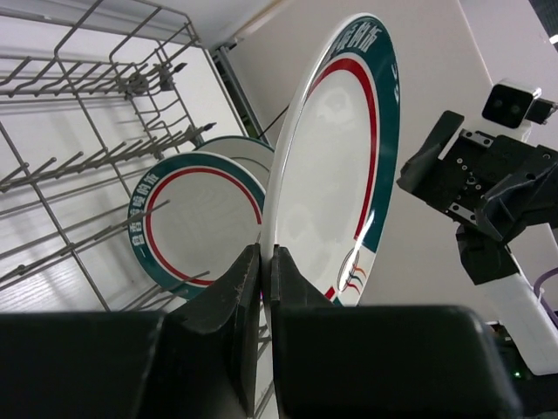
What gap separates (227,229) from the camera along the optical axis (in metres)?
0.45

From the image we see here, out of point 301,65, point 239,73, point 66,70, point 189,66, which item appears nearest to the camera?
point 66,70

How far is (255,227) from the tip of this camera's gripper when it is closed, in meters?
0.29

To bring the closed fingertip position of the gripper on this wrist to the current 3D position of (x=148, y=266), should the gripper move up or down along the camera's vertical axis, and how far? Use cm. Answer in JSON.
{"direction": "down", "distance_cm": 5.8}

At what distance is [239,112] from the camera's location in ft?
3.55

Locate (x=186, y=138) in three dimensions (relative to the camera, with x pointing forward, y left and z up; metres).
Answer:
(0.575, 0.162, 0.120)

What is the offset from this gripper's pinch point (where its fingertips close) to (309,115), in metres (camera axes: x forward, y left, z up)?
(0.047, -0.023, 0.073)

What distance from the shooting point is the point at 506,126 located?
0.37 m

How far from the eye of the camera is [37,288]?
1.221 feet

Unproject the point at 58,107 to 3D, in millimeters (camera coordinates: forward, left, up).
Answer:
(465, 308, 140)

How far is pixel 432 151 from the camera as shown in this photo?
0.35 m

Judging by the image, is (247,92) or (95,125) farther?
(247,92)

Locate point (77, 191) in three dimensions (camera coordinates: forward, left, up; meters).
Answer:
(0.447, 0.270, 0.024)

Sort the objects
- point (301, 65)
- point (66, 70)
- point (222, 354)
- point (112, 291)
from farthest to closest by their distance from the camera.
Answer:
point (301, 65) → point (66, 70) → point (112, 291) → point (222, 354)

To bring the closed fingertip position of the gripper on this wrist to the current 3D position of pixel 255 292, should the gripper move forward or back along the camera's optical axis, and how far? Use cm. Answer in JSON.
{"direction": "back", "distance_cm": 4.4}

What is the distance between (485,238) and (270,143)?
2.487ft

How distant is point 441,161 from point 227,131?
1.756 feet

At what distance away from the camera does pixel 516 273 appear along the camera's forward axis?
0.44m

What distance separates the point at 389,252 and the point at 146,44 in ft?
2.66

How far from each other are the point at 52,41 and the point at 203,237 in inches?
14.39

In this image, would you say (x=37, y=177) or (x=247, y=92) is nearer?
(x=37, y=177)

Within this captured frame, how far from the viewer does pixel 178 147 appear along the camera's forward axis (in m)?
0.59

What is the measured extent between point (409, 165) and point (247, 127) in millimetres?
815

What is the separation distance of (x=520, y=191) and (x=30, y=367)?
401 mm

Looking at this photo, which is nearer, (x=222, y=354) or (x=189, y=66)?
(x=222, y=354)

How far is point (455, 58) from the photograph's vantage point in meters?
0.84

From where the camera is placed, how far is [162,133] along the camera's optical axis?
24.17 inches
